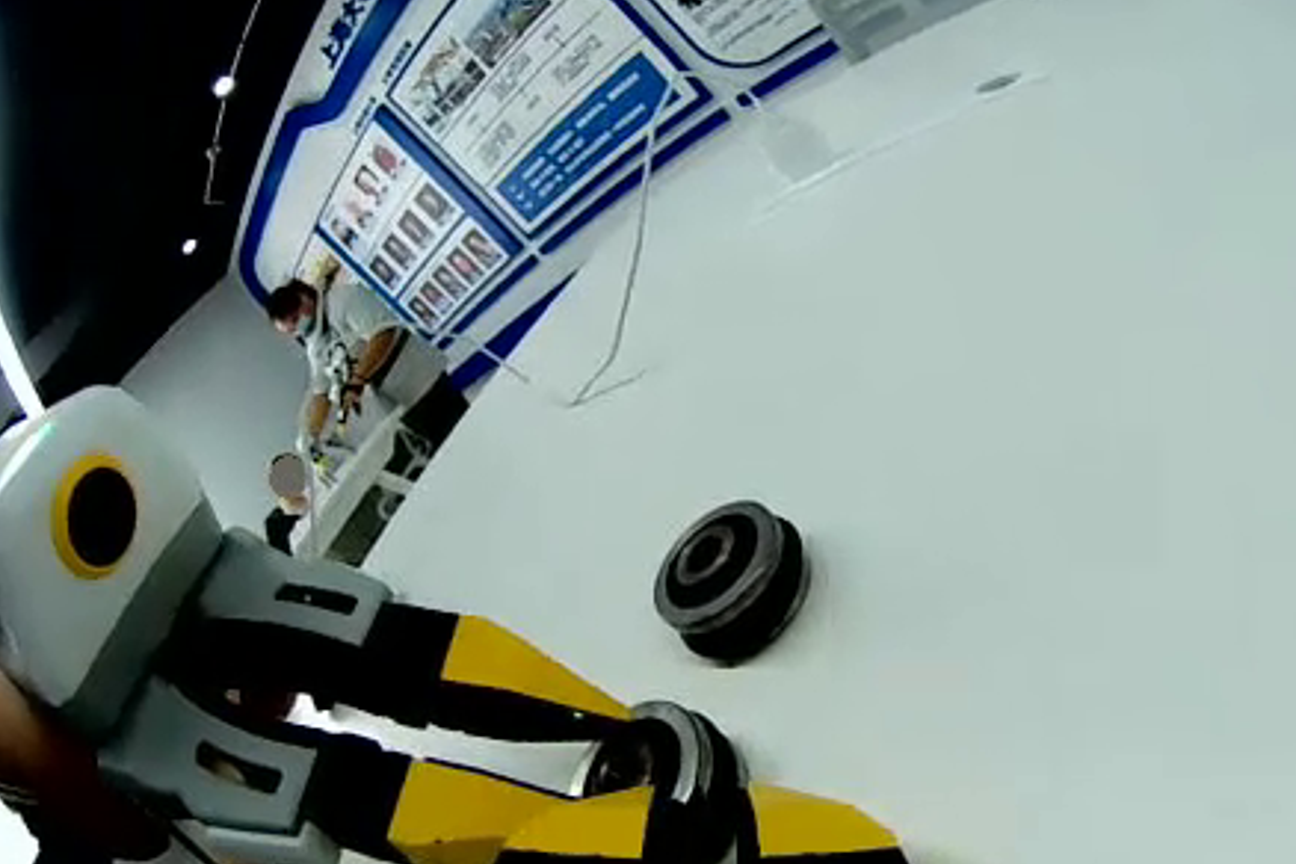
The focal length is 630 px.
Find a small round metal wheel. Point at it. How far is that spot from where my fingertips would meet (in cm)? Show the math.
Where the fingertips would meet: pixel (719, 782), depth ≈ 12.5 cm
Small round metal wheel: pixel (732, 584), depth ≈ 15.8 cm
Forward = object depth - fingertip depth = 15.8 - 12.5 = 3.3 cm
Right of the fingertips ≈ 0.4 cm
Down from the fingertips ≈ -3.9 cm
Straight-line distance = sqrt(forward^2 + right^2 + down^2) = sqrt(3.3^2 + 0.4^2 + (-3.9)^2) = 5.1 cm
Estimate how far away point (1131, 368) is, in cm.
13.3
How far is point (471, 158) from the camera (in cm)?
239.5
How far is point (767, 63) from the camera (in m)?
1.78
